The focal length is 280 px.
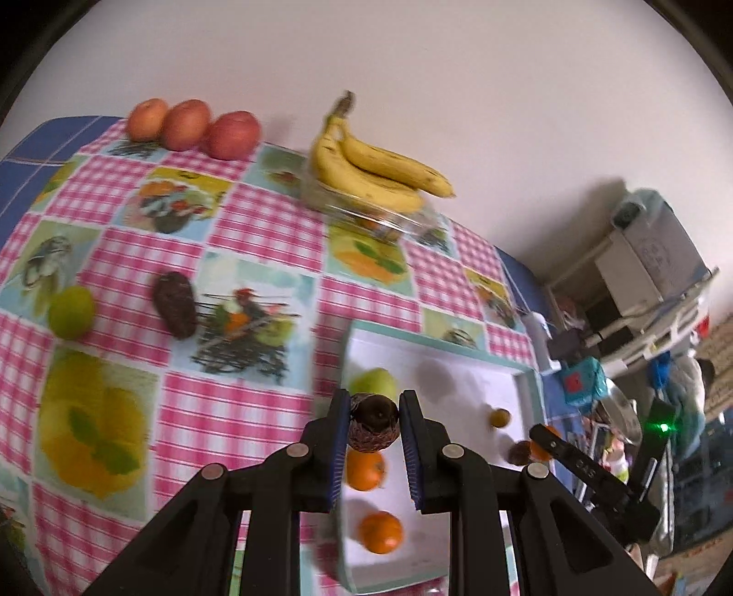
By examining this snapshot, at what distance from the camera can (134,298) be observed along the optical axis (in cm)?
17.4

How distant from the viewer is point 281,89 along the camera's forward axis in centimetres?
29.2

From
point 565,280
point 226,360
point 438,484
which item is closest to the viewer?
point 438,484

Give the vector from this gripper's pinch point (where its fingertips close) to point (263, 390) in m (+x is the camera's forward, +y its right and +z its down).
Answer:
(0.073, -0.083, 0.018)

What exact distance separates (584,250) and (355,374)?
72.9cm

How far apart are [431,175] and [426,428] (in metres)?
0.347

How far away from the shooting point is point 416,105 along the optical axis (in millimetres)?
329

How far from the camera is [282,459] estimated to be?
6.7cm

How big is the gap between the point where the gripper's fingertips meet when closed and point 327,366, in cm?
11.8

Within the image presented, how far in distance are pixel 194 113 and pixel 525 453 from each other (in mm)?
598

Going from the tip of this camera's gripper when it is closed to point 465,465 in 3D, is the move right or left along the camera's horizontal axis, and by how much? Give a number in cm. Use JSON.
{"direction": "right", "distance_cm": 2.5}

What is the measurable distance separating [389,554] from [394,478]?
71 mm

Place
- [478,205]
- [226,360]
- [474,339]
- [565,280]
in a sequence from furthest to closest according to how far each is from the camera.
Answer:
[565,280], [478,205], [474,339], [226,360]

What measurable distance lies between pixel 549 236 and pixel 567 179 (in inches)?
6.42

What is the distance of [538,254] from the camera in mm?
605

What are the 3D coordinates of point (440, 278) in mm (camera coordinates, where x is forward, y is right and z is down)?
(382, 96, -61)

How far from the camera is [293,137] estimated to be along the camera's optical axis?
1.200ft

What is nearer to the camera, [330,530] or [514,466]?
[330,530]

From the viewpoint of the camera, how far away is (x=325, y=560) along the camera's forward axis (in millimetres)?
155

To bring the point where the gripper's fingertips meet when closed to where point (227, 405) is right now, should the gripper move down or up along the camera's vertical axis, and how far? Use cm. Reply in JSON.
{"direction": "down", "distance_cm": 2.7}

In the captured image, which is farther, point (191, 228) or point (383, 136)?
point (383, 136)

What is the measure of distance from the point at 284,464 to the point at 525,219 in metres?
0.633

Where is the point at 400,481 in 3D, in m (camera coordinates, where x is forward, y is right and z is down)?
(0.217, 0.026, 0.138)

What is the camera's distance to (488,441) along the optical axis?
0.288 meters

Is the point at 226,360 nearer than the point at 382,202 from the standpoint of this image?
Yes

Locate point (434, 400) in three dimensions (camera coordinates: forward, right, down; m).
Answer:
(0.278, 0.066, 0.080)

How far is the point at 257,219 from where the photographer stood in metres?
0.273
